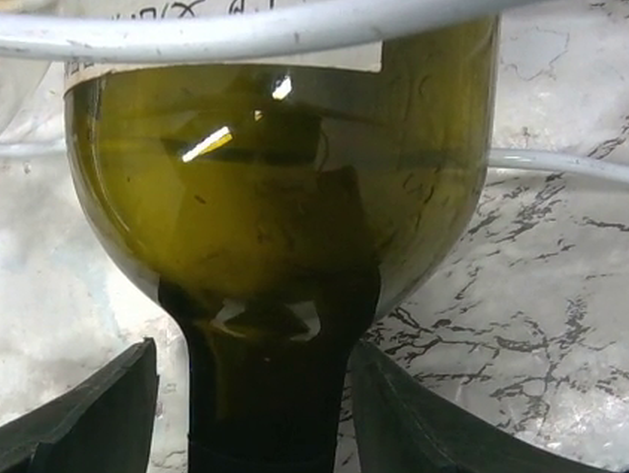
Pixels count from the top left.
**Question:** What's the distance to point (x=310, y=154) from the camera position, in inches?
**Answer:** about 3.1 in

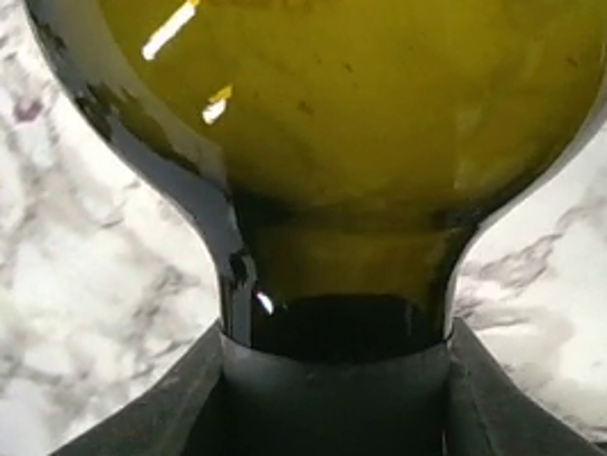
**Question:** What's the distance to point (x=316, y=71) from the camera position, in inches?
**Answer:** about 3.0 in

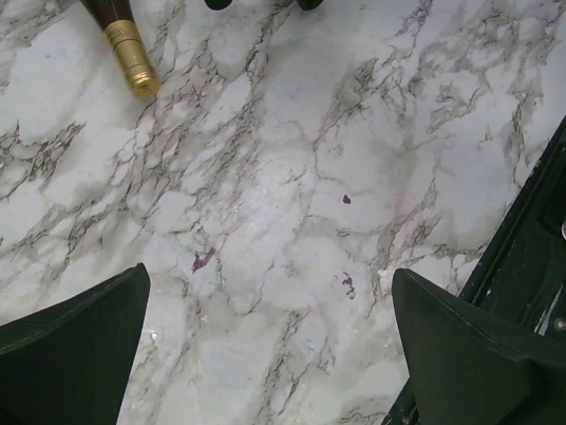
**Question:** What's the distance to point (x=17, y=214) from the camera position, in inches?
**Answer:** about 14.1 in

